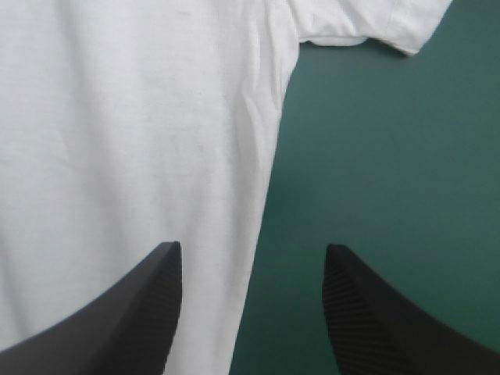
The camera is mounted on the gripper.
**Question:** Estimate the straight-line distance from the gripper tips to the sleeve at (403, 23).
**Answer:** Around 15.2 cm to the sleeve at (403, 23).

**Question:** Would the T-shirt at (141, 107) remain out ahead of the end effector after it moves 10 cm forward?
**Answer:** no

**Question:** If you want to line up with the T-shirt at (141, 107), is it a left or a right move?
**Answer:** I'm going with left.

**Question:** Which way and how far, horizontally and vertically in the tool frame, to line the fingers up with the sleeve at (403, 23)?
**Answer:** The in-plane displacement from the gripper axis to the sleeve at (403, 23) amounts to 7.7 cm to the right and 7.3 cm up.

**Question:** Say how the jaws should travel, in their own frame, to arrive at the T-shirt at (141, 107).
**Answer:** The gripper should go 5.3 cm to the left, 3.5 cm up and 8.2 cm forward.

